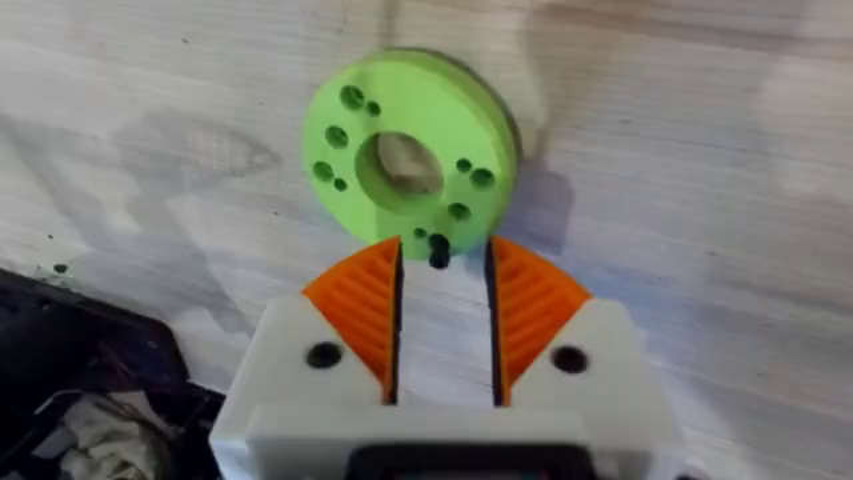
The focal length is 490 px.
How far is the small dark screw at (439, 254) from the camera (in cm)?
20.8
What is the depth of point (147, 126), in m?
0.25
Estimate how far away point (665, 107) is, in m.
0.17
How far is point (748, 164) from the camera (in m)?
0.17
